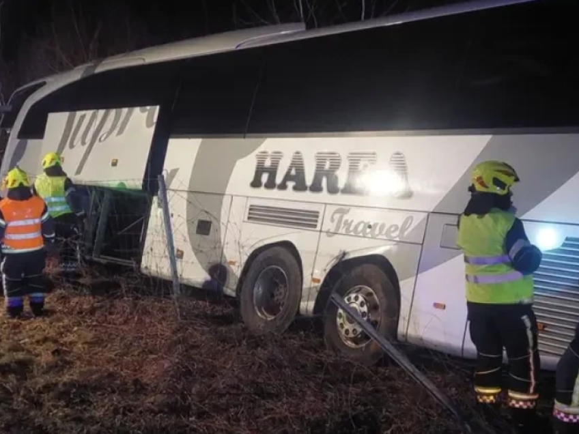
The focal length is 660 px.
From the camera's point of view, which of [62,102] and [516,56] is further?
[62,102]

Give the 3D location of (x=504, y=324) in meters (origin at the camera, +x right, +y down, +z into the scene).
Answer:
(1.50, 0.75, 4.57)

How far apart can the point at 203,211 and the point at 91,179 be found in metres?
2.46

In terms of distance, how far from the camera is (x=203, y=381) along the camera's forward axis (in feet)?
17.1

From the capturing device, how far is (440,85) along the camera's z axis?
543 cm

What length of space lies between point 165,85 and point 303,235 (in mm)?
3228

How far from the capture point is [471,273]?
4.71 metres

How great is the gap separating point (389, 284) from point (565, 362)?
5.73ft

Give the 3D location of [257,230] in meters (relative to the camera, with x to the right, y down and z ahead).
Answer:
(-0.34, 0.14, 6.93)

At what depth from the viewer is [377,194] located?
580 cm

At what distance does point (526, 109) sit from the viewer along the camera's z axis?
4.88m

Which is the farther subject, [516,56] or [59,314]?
[59,314]

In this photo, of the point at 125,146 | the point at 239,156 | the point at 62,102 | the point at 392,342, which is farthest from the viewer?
the point at 62,102

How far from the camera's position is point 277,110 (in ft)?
22.4

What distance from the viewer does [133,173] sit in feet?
27.7

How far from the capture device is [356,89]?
240 inches

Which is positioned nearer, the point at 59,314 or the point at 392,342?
the point at 392,342

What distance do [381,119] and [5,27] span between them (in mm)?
18616

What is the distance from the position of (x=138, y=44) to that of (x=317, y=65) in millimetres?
14899

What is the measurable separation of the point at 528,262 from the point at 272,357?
7.61 ft

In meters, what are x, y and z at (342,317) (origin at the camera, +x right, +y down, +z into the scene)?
(0.49, 0.92, 6.02)

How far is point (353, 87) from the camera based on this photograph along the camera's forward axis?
20.1 ft

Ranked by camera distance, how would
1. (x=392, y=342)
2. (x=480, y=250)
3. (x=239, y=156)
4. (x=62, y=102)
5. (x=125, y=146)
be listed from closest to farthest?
(x=480, y=250), (x=392, y=342), (x=239, y=156), (x=125, y=146), (x=62, y=102)
